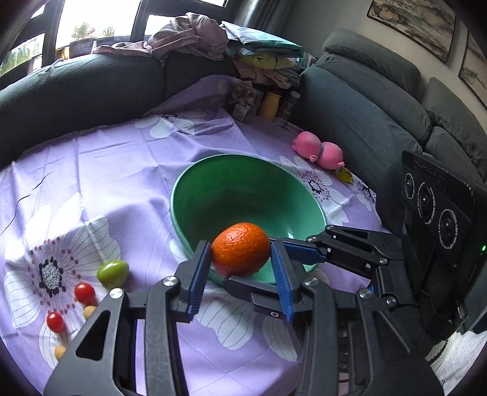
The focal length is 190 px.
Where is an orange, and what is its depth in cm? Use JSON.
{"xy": [240, 249], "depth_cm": 10.6}
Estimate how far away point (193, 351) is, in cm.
14.1
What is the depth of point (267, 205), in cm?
31.6
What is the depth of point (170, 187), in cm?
29.0
